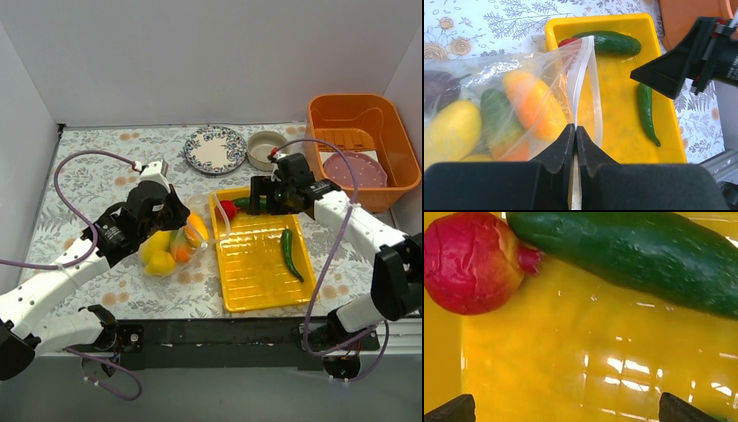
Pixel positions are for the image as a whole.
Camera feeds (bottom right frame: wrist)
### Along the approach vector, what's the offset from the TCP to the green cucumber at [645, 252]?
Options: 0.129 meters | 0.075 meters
0.075 meters

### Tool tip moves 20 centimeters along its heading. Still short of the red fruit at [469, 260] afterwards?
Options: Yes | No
No

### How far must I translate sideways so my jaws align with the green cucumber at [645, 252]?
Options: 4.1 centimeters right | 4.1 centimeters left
4.1 centimeters right

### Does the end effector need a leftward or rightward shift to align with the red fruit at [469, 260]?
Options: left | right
left

